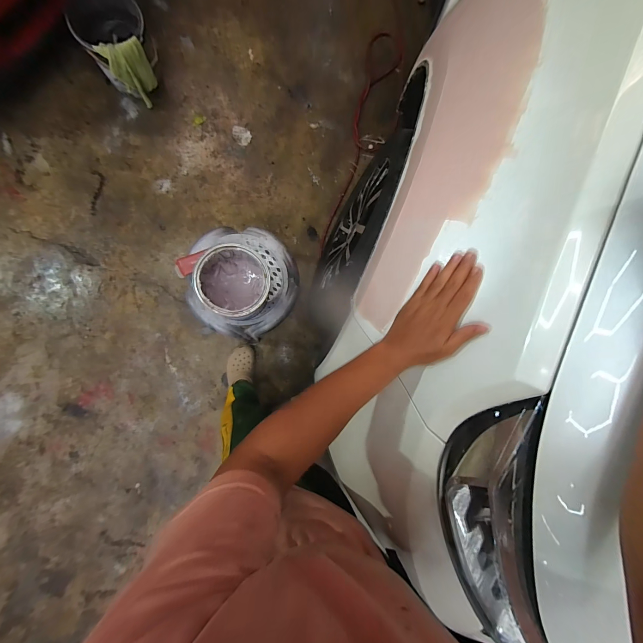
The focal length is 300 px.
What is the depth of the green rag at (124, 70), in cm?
107.2
